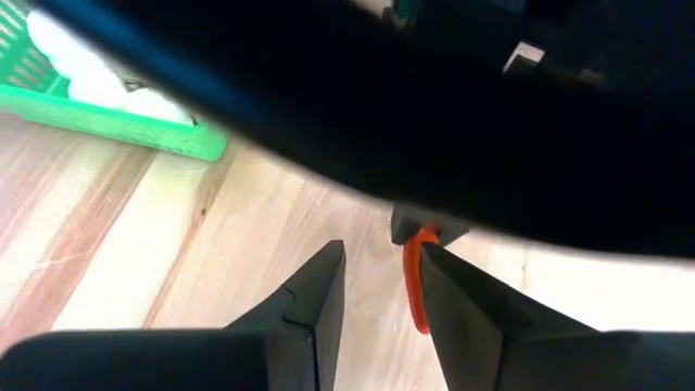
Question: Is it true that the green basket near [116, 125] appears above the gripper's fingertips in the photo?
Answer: yes

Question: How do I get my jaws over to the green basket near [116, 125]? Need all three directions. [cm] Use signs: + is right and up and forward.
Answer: (-12.9, +2.8, +8.2)

